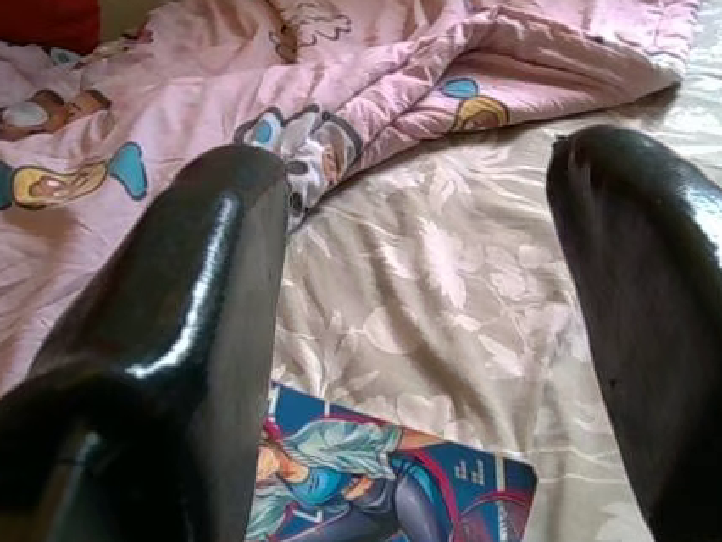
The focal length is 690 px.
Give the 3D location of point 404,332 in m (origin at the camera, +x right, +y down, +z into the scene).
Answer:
(0.032, 0.046, 0.499)

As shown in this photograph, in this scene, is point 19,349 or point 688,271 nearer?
point 688,271

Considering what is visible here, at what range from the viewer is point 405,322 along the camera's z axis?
1.658ft

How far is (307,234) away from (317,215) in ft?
0.08

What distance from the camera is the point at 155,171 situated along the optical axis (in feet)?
1.81

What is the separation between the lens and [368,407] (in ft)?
1.49

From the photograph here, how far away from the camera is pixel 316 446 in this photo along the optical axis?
0.42m

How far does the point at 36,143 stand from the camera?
0.59 m

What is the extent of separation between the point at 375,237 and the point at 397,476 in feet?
0.75

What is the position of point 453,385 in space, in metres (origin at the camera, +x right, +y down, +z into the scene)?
(0.063, 0.079, 0.462)

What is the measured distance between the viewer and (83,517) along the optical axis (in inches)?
2.46

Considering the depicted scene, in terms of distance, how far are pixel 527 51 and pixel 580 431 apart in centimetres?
44.4

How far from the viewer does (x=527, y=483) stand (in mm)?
389

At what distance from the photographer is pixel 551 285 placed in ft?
1.75

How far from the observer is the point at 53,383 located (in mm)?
63

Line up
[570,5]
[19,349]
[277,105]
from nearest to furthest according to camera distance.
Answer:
[19,349] < [277,105] < [570,5]

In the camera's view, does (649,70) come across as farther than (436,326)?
Yes

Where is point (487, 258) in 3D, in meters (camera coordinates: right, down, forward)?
(0.105, -0.010, 0.559)

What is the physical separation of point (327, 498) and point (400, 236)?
0.25 metres

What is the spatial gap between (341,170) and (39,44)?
19.37 inches

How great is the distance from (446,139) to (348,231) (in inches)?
6.77

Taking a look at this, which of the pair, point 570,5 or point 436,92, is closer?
point 436,92

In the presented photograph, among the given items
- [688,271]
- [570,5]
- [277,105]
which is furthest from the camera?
[570,5]
